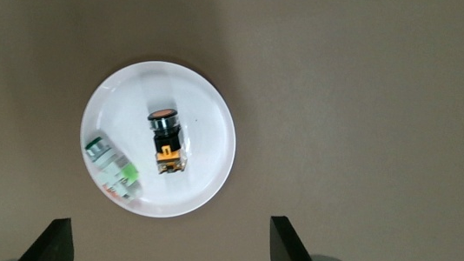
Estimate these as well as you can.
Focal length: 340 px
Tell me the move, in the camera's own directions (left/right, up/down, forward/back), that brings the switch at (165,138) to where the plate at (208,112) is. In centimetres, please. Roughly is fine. 5 centimeters to the right, 3 centimeters up, 2 centimeters forward
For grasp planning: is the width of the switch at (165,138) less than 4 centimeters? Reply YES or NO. YES
